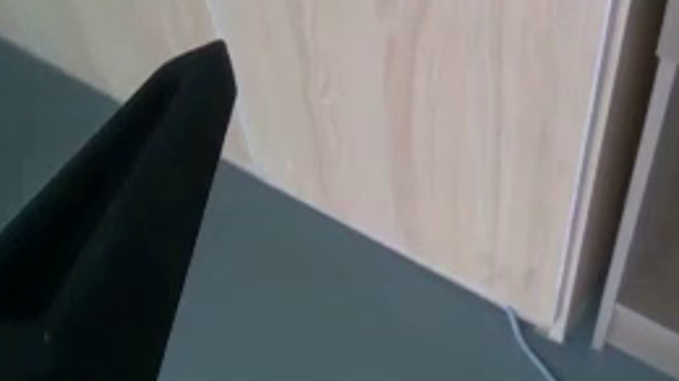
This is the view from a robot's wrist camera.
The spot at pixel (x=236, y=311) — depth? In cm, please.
109

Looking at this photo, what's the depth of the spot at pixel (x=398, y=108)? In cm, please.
82

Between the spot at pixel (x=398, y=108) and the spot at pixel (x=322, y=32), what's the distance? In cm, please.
10

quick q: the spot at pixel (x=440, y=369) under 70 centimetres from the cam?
No

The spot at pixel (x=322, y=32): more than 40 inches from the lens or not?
No

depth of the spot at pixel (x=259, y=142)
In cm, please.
104

